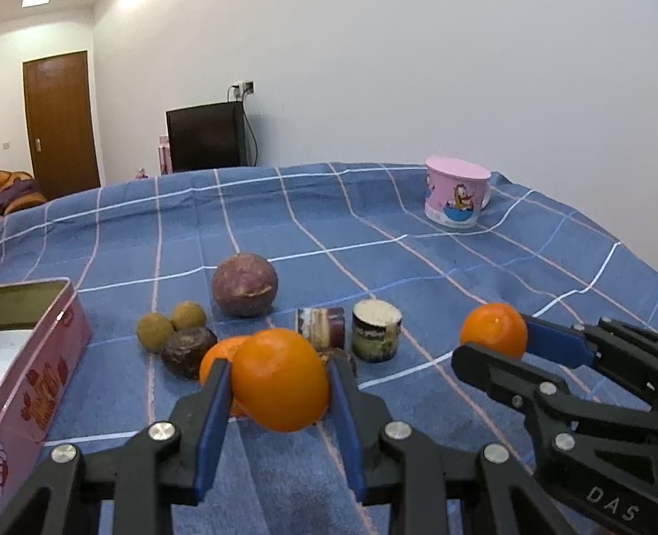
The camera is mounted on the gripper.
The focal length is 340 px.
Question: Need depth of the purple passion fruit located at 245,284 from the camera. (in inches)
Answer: 8.9 in

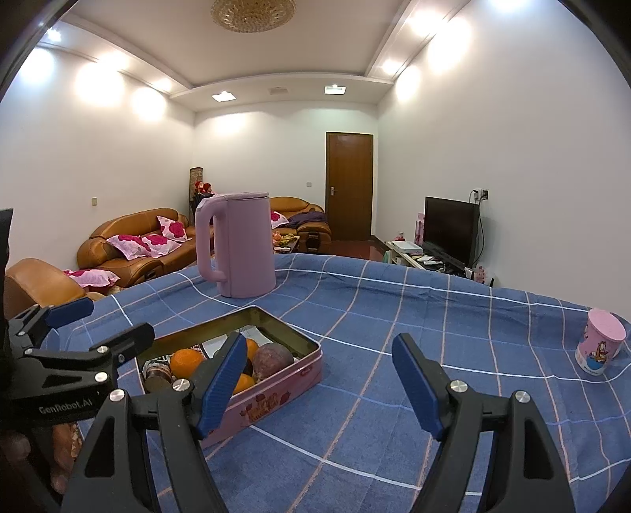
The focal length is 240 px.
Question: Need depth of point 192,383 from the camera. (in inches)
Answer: 3.0 in

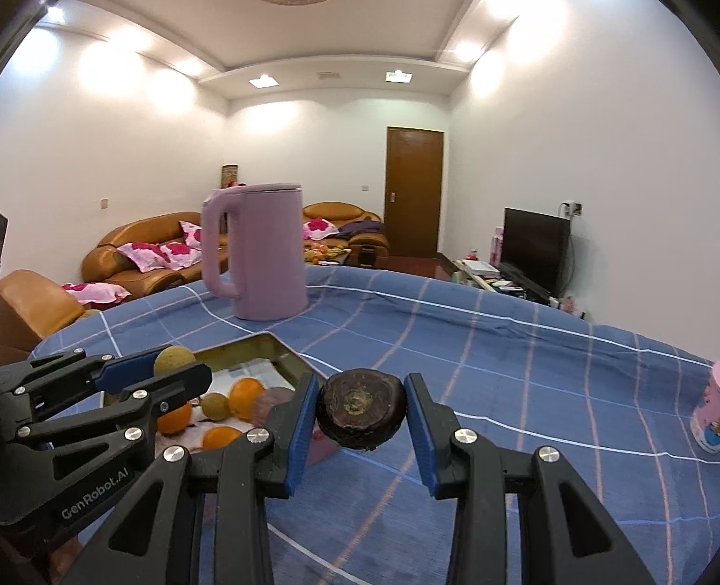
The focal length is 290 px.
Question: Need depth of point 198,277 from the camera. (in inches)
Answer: 83.9 in

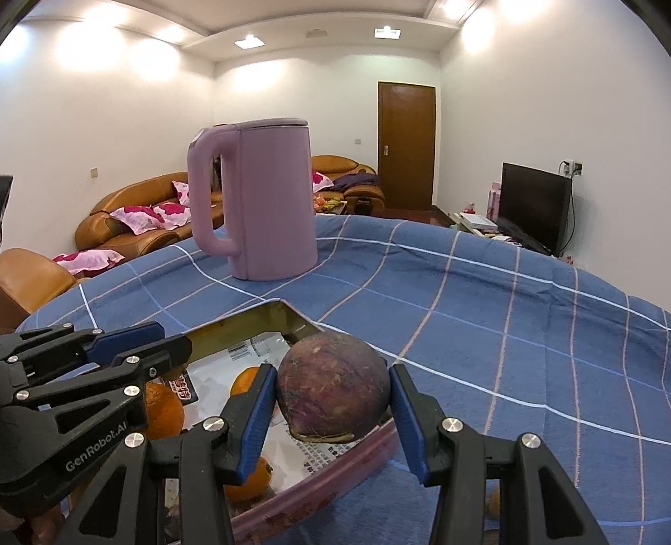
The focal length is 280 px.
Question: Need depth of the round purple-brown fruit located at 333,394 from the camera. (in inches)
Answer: 3.6 in

